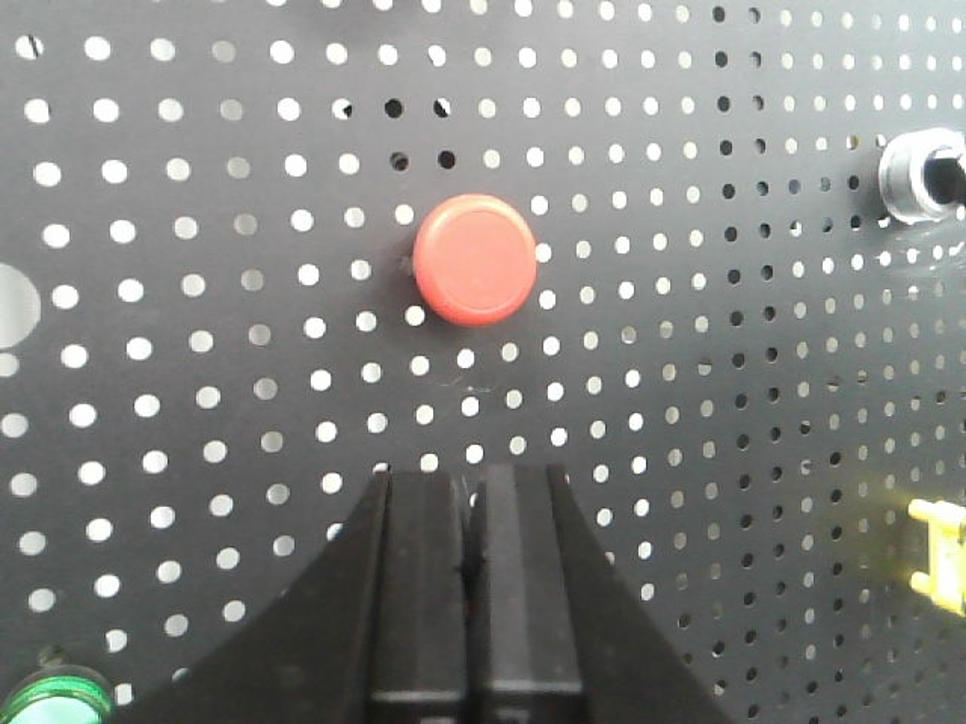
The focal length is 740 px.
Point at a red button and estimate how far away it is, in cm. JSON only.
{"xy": [476, 260], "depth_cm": 22.5}
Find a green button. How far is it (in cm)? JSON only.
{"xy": [53, 700], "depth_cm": 20.1}
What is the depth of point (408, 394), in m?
0.24
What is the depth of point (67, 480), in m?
0.20
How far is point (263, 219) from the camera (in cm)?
21.9
